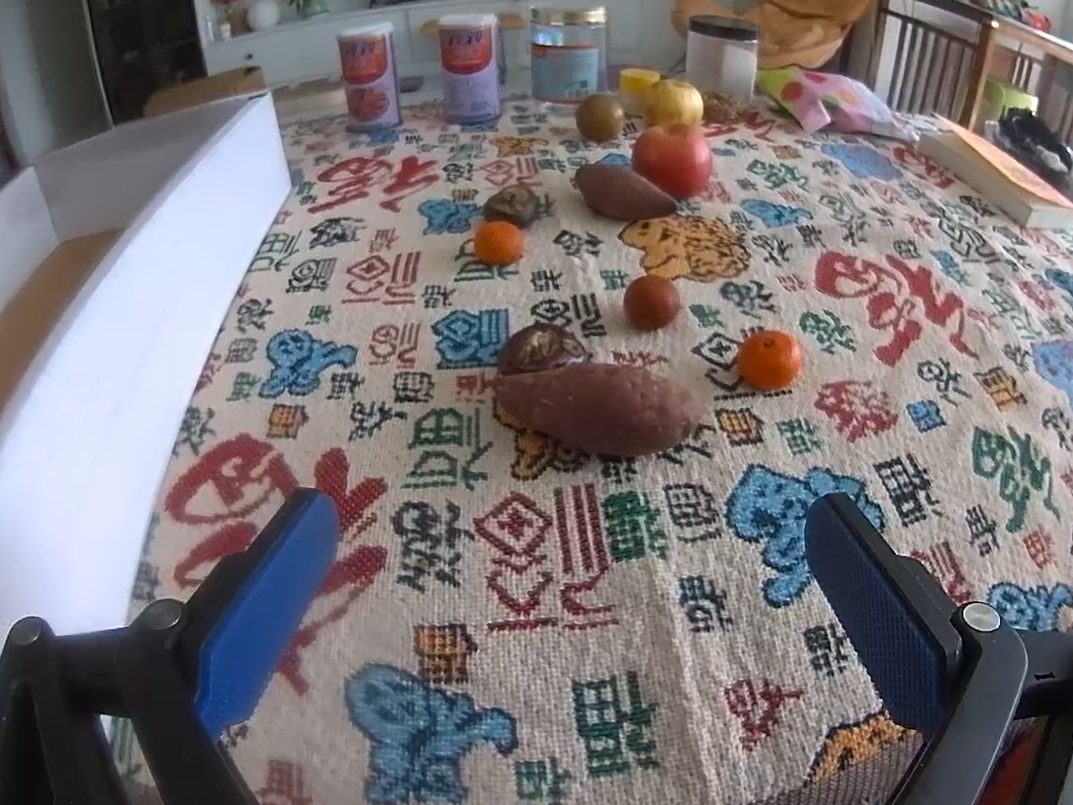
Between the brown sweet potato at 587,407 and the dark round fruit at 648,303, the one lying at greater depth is the dark round fruit.
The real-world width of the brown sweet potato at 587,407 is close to 0.039 m.
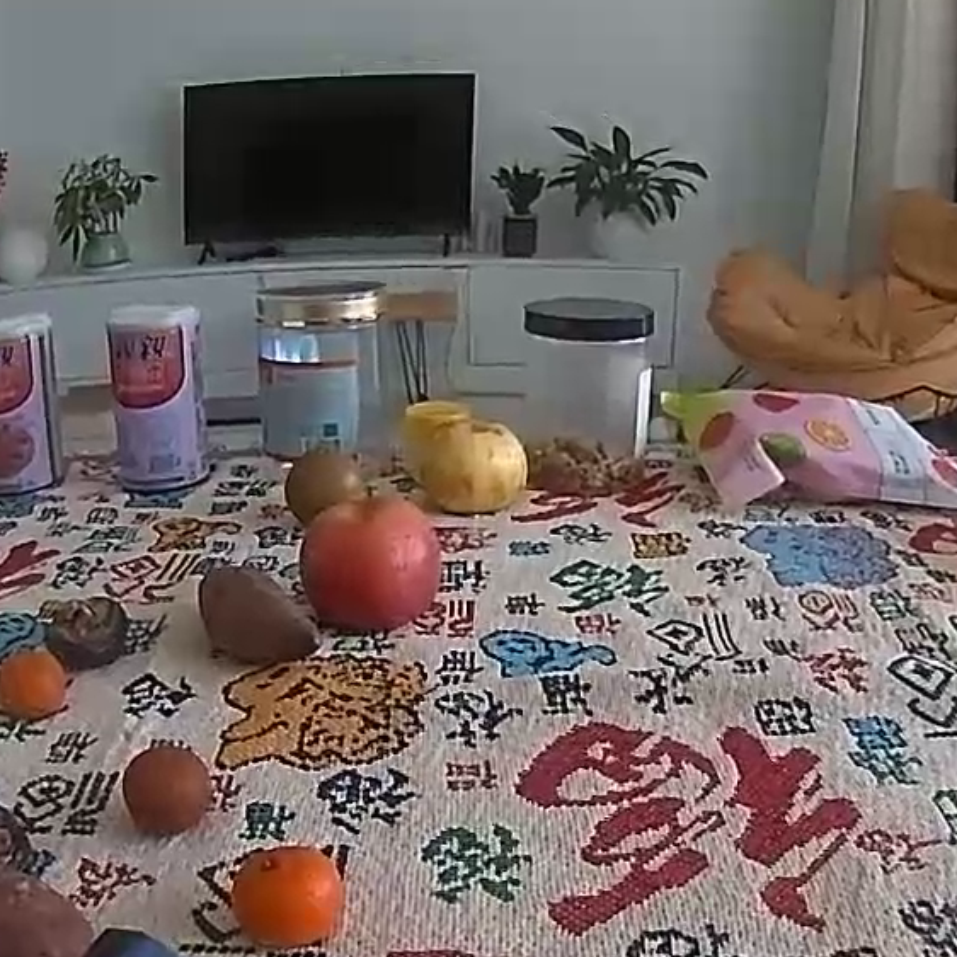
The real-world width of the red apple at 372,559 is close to 0.065 m.
